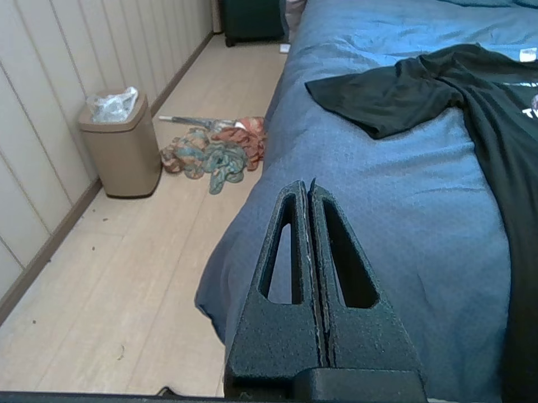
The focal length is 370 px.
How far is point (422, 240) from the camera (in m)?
0.385
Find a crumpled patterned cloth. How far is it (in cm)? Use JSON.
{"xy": [214, 153], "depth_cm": 139.5}
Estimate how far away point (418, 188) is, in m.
0.424
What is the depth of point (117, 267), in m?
1.131
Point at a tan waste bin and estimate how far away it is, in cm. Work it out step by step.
Location: (119, 148)
Edge pixels: (91, 158), (157, 140)
Span in the image = √((157 − 91)² + (158 − 140)²) = 68 px
Physical span ≈ 23.2 cm
Depth = focal length × physical span ÷ span in the image = 370 × 23.2 ÷ 68 = 126.2 cm
